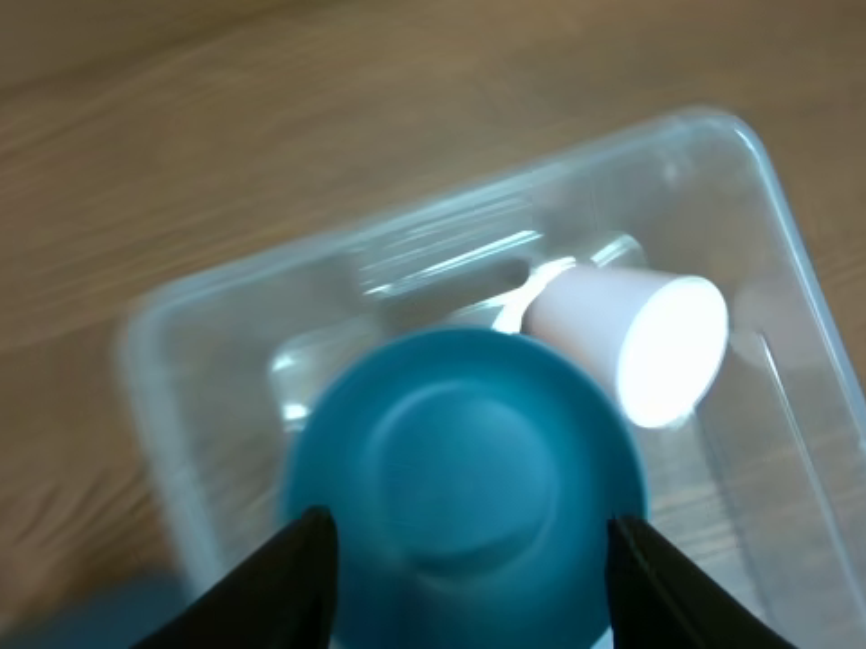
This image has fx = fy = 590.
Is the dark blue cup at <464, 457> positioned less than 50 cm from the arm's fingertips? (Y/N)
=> Y.
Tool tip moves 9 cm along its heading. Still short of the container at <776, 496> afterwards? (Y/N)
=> Y.
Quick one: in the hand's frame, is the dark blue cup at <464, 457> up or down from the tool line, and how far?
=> 14.1 cm down.
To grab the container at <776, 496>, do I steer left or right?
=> Right.
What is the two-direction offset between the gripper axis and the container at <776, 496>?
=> 19.0 cm right, then 18.7 cm down.
